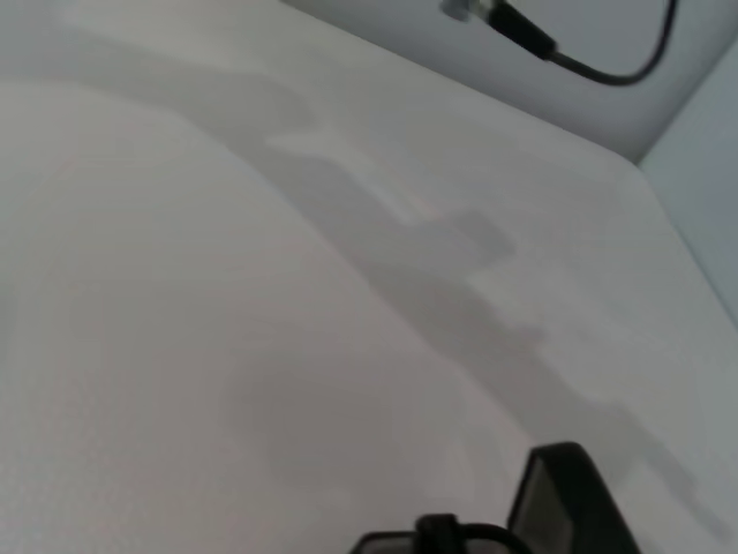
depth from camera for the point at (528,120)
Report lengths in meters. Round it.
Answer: 0.69 meters
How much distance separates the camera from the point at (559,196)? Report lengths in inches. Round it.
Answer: 23 inches
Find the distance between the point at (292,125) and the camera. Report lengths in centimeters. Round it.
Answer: 47 centimeters
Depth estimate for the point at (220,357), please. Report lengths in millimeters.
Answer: 300 millimeters
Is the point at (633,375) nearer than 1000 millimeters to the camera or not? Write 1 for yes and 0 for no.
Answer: 1
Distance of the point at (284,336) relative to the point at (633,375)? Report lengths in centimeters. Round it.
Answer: 24 centimeters
